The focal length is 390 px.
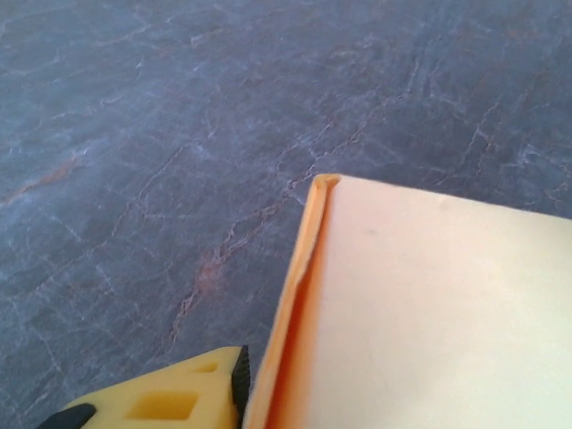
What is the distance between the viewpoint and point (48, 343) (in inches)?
5.55

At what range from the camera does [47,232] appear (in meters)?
0.172

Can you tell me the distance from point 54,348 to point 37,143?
12.1cm

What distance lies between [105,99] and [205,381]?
21.9 centimetres

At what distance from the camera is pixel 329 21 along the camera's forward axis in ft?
1.118

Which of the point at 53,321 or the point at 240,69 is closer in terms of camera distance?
the point at 53,321

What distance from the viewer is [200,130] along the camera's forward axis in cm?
22.8

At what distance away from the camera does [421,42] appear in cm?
33.1

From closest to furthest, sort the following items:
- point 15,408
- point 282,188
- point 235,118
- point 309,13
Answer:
point 15,408
point 282,188
point 235,118
point 309,13

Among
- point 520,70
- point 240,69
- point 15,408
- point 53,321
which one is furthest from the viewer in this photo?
point 520,70

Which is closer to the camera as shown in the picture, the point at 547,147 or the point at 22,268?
the point at 22,268

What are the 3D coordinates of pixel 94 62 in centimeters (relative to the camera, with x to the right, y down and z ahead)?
(-13.1, -10.4, 26.5)

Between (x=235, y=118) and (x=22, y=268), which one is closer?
(x=22, y=268)

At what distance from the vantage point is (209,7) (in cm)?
33.7

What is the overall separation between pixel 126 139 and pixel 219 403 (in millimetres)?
186

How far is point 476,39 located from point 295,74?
0.184m

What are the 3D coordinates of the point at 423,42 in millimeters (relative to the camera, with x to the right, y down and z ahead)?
(116, -145, 330)

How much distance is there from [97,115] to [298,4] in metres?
0.223

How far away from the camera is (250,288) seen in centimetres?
16.4

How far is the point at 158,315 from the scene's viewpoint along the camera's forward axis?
0.152 metres

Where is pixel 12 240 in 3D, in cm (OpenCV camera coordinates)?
(-12.0, 1.2, 16.8)

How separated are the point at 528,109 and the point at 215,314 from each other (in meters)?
0.261

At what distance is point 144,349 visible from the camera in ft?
0.469
